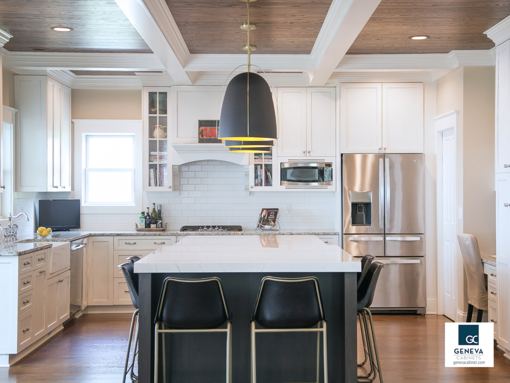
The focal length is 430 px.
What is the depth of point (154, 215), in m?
5.51
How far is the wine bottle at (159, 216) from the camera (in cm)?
553.5
